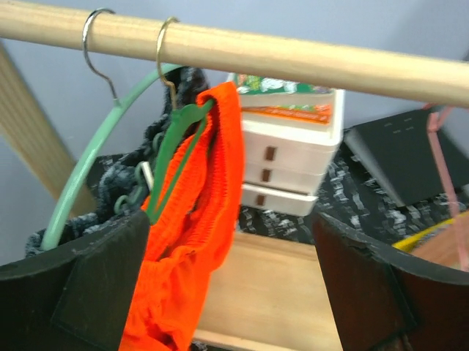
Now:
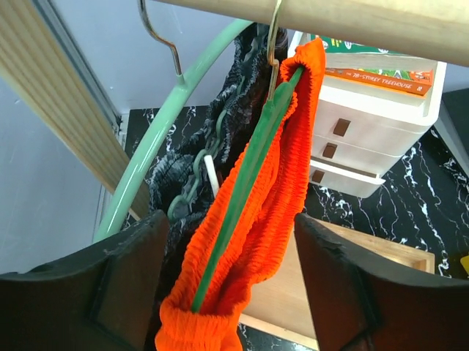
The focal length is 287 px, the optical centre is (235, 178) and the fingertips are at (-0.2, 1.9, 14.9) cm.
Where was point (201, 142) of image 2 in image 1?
[142, 157]
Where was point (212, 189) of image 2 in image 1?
[150, 188]
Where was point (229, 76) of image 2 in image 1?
[163, 109]
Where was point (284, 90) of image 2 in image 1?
[191, 108]
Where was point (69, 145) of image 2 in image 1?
[33, 166]
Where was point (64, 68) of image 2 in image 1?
[30, 106]
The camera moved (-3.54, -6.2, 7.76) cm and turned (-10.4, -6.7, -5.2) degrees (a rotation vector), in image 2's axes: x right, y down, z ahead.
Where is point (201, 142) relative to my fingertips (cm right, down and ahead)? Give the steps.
Same point in image 1: (142, 157)
Lens distortion: small
Without the rotation = (142, 157) rotated by (10.4, 6.7, 5.2) degrees = (180, 98)
Disparity in y = 98 - 142 = -44 px
Pixels from centre = 98 - 178 = -80 px
Depth = (focal length * move down - pixels from centre * move ahead) / disparity = (287 * (-6.2) - (-80) * 7.76) / (-44) = (-1779.4 - (-620.8)) / (-44) = -1158.6 / (-44) = 26.3 cm
Right of the camera = (x - centre x) * depth / focal length = (201 - 235) * 26.3 / 287 = -3.1 cm
Down from the camera = (y - centre y) * depth / focal length = (142 - 178) * 26.3 / 287 = -3.3 cm
From the fingertips = (right, down, depth) - fingertips = (-3.1, -3.3, 26.3) - (-0.2, 1.9, 14.9) = (-2.9, -5.2, 11.4) cm
Would closing now pinch that exact spot? no
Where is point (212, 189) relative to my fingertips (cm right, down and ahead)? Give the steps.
Same point in image 1: (150, 188)
Lens distortion: small
Without the rotation = (150, 188) rotated by (10.4, 6.7, 5.2) degrees = (186, 130)
Disparity in y = 130 - 189 = -59 px
Pixels from centre = 130 - 178 = -48 px
Depth = (focal length * move down - pixels from centre * move ahead) / disparity = (287 * (-6.2) - (-48) * 7.76) / (-59) = (-1779.4 - (-372.48)) / (-59) = -1406.92 / (-59) = 23.8 cm
Right of the camera = (x - centre x) * depth / focal length = (212 - 235) * 23.8 / 287 = -1.9 cm
Down from the camera = (y - centre y) * depth / focal length = (189 - 178) * 23.8 / 287 = 0.9 cm
From the fingertips = (right, down, depth) - fingertips = (-1.9, 0.9, 23.8) - (-0.2, 1.9, 14.9) = (-1.7, -1.0, 8.9) cm
Would closing now pinch that exact spot? no
